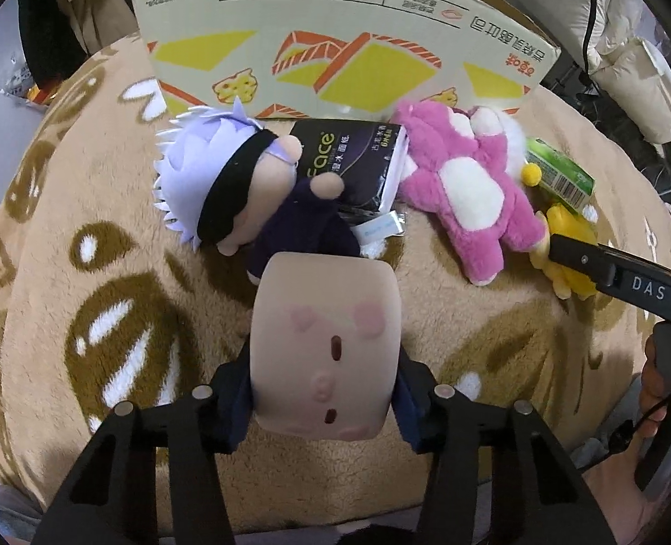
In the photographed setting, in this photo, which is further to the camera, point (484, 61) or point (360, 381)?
point (484, 61)

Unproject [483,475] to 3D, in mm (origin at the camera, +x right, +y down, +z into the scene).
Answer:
(106, 143, 134)

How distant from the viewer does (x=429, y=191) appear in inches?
5.46

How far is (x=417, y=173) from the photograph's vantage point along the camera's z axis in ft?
0.450

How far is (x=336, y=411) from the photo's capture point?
0.086m

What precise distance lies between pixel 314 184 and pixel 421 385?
3.52 inches

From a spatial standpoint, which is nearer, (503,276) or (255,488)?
(255,488)

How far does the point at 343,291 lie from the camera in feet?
0.304

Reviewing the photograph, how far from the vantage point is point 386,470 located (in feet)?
0.428

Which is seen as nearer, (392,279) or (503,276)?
(392,279)

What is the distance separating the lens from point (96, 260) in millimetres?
126

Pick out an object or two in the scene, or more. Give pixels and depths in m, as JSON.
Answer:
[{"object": "black tissue pack", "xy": [353, 163], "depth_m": 0.123}, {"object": "peach squishy block", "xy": [326, 333], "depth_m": 0.086}, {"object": "cardboard box", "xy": [339, 50], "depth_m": 0.112}, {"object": "pink-and-white plush", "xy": [456, 190], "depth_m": 0.134}, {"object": "purple-haired doll", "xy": [219, 185], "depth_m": 0.101}]

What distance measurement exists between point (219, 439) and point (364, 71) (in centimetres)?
17.9

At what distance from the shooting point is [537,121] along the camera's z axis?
222 millimetres

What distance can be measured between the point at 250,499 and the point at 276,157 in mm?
184

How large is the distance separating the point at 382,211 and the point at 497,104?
4.96 inches

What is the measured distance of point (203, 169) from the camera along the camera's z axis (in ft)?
0.319

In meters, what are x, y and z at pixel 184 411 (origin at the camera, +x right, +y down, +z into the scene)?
(-0.043, 0.040, 0.064)
